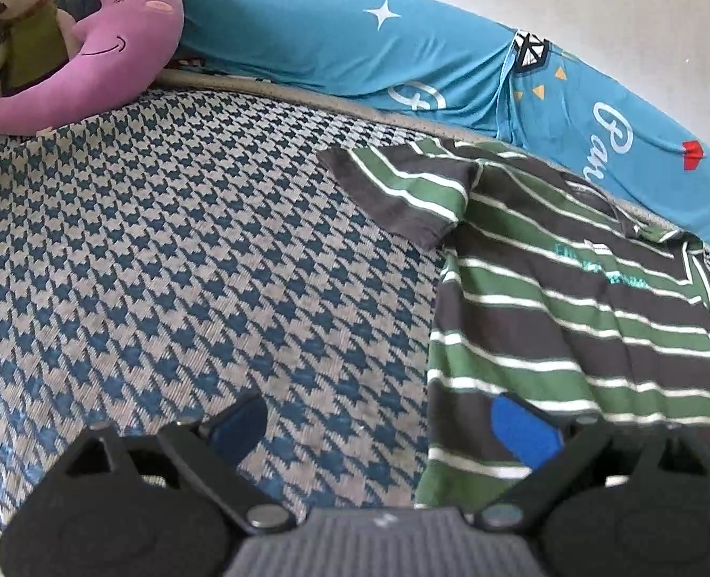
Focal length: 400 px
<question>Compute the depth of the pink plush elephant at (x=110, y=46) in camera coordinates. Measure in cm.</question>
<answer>The distance between the camera and the pink plush elephant at (x=110, y=46) comes out to 30 cm.</answer>
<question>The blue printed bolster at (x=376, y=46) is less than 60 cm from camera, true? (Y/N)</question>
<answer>Y</answer>
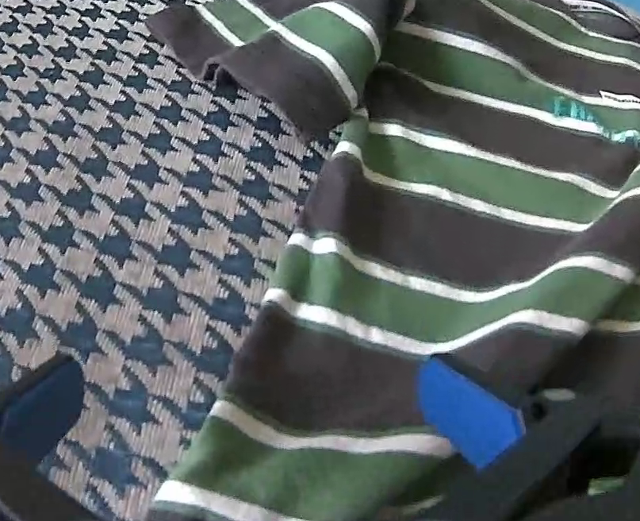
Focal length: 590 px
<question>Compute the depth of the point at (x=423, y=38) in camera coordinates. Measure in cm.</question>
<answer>The distance between the camera and the point at (x=423, y=38) comes out to 30 cm.</answer>
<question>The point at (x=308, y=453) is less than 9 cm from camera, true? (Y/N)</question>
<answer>N</answer>
